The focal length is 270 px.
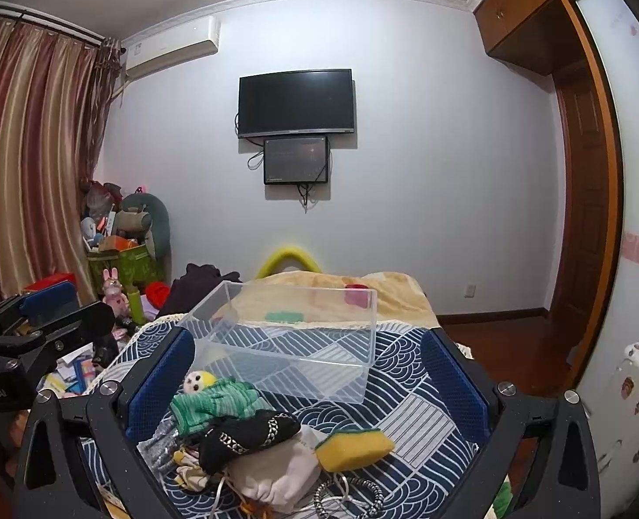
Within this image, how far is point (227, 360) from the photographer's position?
0.966 feet

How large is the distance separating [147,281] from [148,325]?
1.412 meters

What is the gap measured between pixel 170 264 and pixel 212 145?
93.7 centimetres

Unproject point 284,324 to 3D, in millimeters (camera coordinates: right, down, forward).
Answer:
(-59, 109, 445)

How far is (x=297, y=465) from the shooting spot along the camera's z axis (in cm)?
17.9

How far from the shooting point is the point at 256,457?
168mm

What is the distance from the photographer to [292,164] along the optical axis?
154.5 cm

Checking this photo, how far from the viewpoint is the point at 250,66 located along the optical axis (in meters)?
1.456

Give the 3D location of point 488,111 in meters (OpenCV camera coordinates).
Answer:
(1.200, -1.017, 1.410)

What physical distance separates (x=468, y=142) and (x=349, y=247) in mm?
1096

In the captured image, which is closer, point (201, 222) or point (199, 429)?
point (199, 429)

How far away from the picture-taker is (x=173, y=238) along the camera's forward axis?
1786mm

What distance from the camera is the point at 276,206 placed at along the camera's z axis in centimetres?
168.8

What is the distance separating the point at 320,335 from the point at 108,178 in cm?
233.2

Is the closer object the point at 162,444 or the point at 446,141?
the point at 162,444

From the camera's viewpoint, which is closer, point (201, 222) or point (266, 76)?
point (266, 76)

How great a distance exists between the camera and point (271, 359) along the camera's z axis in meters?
0.276

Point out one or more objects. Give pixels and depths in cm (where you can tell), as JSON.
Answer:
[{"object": "black-and-white braided cord bracelet", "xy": [349, 498]}, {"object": "cream drawstring bag", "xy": [279, 469], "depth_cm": 17.2}]
